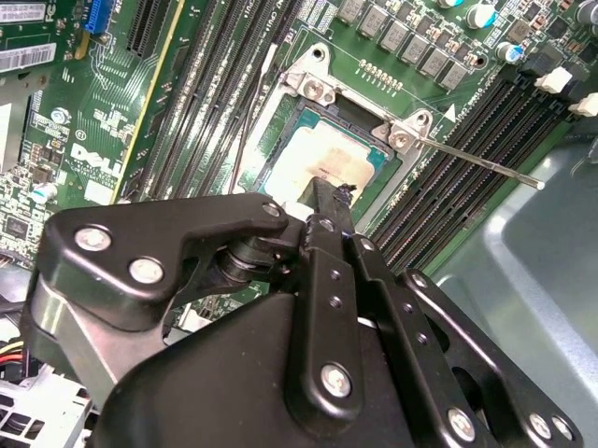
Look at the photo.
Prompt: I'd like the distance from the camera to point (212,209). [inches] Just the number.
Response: 3.8

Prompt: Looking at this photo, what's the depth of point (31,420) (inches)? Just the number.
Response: 8.6

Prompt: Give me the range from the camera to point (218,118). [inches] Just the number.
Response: 6.7

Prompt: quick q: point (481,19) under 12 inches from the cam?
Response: Yes

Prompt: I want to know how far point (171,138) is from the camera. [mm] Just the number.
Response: 175

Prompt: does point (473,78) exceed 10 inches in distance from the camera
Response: No

